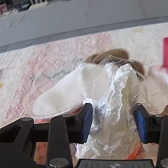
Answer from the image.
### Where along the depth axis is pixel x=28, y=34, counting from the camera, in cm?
Approx. 185.2 centimeters

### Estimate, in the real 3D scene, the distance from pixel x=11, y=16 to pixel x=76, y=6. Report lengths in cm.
Approx. 67.9 centimeters

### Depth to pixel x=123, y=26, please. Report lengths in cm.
Approx. 174.9 centimeters

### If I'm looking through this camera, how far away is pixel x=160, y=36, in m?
Approx. 0.589 meters

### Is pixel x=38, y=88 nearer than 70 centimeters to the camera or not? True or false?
True

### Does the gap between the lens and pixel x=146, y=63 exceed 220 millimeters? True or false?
True

